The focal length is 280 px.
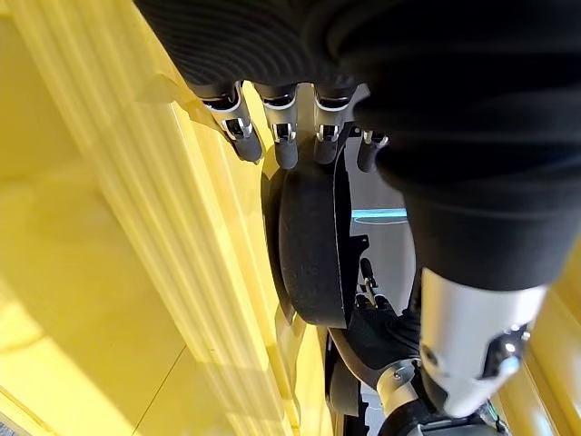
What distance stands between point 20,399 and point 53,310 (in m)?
0.040

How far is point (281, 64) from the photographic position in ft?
0.244

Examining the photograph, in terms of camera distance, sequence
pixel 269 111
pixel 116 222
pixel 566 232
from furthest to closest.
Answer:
pixel 116 222 > pixel 269 111 > pixel 566 232

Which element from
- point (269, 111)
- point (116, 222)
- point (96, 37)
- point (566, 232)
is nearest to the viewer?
point (566, 232)

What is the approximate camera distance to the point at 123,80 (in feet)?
0.360

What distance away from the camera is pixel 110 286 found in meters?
0.170

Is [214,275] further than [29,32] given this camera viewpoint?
Yes

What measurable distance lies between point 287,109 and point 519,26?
99 mm

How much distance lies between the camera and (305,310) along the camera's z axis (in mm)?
239

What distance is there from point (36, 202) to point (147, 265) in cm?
5.9

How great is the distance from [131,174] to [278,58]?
95mm

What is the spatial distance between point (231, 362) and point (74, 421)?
90 mm

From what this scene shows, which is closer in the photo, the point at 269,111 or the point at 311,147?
the point at 269,111

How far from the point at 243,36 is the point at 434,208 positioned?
0.058 metres

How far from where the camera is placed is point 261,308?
0.643 ft

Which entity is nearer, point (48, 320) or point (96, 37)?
point (96, 37)

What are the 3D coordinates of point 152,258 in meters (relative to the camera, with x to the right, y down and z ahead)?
(-0.082, 0.014, 0.163)

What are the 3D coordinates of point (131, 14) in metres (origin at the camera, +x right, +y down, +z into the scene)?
(-0.055, -0.073, 0.095)

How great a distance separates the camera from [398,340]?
0.255 metres

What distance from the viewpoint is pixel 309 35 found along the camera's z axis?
2.48 inches

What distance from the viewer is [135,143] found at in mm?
123

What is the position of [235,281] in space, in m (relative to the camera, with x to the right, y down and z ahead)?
(-0.035, 0.027, 0.163)

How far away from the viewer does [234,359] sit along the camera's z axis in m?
0.203
